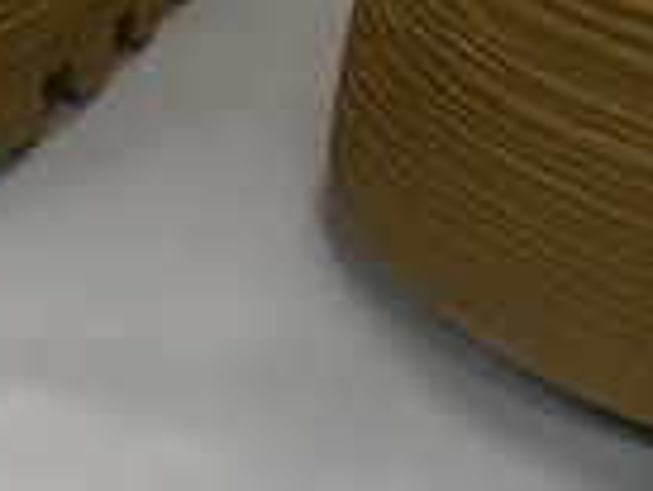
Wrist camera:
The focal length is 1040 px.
How far apart are the spot at pixel column 26, row 374 and the spot at pixel column 302, row 326 in real space, point to point?
3.3 cm.

How far apart are the spot at pixel column 540, row 64 and the spot at pixel column 216, row 30 in real space, point to point?
8.3 cm.

How far apart are the spot at pixel column 183, row 359 and the spot at pixel column 407, row 178 in real space, point to point?
3.2 cm.

Estimate how far from the lens the spot at pixel column 407, row 178 is.
11.2 cm.

I'd like the distance from the camera to the spot at pixel column 183, row 359.
11.8 cm.

What's the distance from my viewpoint to the spot at pixel column 64, row 169?
14.0 cm.

